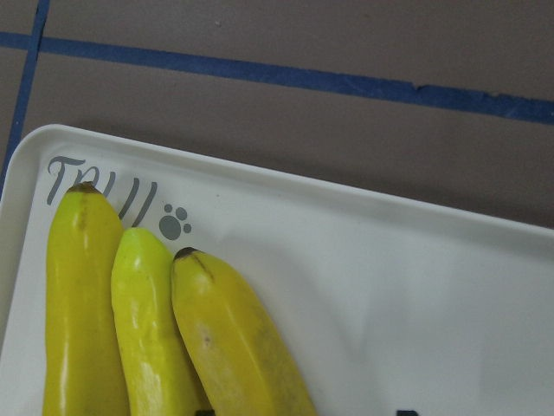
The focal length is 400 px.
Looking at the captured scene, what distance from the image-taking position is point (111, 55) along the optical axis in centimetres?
23.8

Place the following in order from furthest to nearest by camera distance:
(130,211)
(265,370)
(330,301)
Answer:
(130,211) → (330,301) → (265,370)

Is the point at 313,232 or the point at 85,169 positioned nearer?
the point at 313,232

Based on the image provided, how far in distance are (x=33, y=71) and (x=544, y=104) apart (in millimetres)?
285

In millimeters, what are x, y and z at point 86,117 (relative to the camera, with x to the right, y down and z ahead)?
(-114, -56, 241)

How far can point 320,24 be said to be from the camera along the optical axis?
0.654ft

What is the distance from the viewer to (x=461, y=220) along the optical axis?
170 mm

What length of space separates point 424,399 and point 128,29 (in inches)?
9.79

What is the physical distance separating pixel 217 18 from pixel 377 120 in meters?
0.104

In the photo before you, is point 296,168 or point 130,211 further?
point 130,211

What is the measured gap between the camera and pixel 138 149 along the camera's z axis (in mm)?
219

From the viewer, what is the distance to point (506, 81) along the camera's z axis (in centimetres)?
17.3

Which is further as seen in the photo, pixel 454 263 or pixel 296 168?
pixel 296 168

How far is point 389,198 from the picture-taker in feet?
0.580

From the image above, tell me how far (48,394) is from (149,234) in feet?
0.291

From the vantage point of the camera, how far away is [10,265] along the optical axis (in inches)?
9.81

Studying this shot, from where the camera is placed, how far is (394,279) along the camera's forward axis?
0.182 metres

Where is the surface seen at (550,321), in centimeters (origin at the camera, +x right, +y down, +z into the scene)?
(11.1, 4.5, 16.2)

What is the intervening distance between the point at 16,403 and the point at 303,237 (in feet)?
0.685

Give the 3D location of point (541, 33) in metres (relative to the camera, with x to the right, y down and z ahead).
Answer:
(0.112, -0.075, 0.170)

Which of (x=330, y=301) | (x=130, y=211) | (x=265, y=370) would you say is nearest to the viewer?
(x=265, y=370)

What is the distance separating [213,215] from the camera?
21.2 centimetres

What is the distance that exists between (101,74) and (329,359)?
20.4 cm
